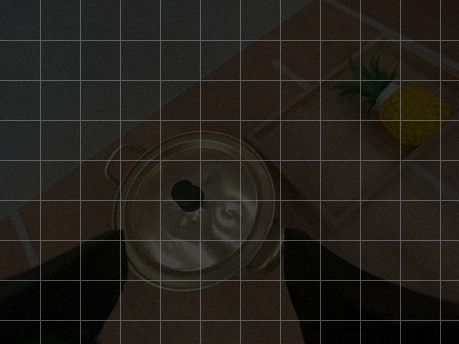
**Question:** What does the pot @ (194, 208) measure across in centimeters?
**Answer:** 16.8 cm

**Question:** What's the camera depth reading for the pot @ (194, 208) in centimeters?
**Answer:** 27.5 cm

